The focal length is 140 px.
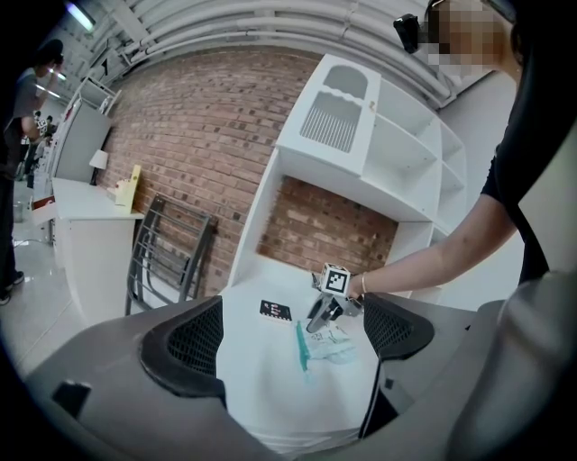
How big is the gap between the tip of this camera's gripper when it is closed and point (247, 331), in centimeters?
28.4

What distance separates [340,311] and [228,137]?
1.01 meters

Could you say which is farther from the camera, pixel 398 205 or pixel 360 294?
pixel 398 205

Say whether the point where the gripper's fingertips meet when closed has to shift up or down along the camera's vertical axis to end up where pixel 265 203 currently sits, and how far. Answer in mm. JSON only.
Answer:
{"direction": "up", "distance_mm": 160}

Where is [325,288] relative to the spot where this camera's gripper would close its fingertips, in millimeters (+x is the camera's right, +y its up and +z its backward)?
(74, -98, -220)

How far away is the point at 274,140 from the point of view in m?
0.71

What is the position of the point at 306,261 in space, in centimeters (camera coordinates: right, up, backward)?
(7.8, -17.8, -75.1)

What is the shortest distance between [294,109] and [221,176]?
541 millimetres

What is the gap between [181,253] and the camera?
726 mm

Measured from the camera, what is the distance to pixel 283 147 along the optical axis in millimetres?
402

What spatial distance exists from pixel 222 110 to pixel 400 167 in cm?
119.0

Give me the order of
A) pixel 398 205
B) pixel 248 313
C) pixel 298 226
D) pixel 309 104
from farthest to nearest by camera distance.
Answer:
pixel 298 226 → pixel 398 205 → pixel 309 104 → pixel 248 313

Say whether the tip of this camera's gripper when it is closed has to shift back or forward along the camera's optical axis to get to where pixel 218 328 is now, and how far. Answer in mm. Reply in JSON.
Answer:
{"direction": "back", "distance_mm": 38}

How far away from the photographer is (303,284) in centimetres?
63.7

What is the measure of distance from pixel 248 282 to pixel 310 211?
47.2 cm

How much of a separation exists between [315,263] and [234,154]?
0.79 metres

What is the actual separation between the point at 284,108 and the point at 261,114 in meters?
0.15

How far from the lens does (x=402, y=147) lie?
0.50 metres

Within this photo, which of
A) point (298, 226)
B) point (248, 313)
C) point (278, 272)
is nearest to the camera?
point (248, 313)

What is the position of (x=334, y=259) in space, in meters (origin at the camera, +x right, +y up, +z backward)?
(0.240, -0.172, -0.756)

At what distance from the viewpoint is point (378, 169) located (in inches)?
25.72

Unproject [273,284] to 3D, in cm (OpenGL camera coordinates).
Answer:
(-8.7, -24.4, -58.6)

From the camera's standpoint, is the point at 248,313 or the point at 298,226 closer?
the point at 248,313

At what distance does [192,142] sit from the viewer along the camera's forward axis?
26.97 inches

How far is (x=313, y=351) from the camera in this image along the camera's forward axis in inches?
9.86

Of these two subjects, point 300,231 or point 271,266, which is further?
point 300,231

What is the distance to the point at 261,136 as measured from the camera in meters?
0.70
